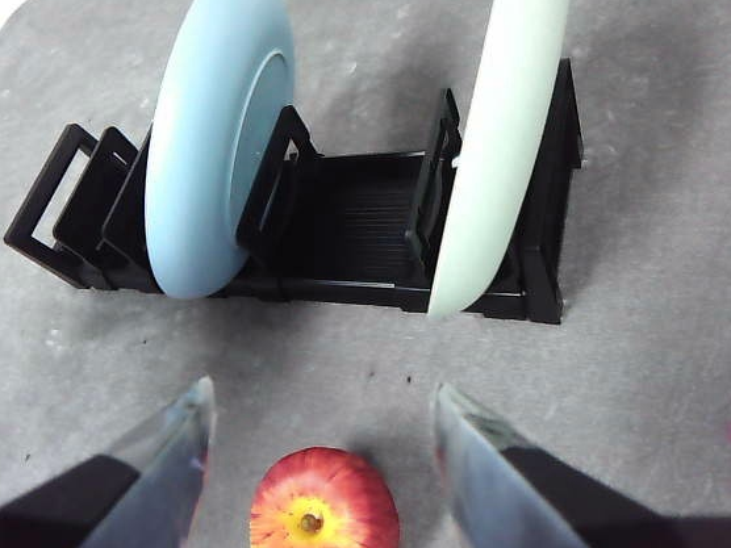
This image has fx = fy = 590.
The left-right offset of the green plate at 498,143 with respect to the end effector is 60mm to the right.
Along the gripper's pointing direction, the blue plate at 217,130 lies ahead of the fingertips by 181mm.
In the gripper frame, the vertical correction needed to align with the green plate at 498,143 is 44mm up.
In gripper coordinates, the offset from the fingertips to the apple at 326,511 is 1mm to the right, 123mm down and 101mm forward.
The end effector points straight at the blue plate at 217,130 after shifting 52mm to the left and 39mm up.
Only counting the approach direction, the green plate at 498,143 is forward of the fingertip plane by 94mm.
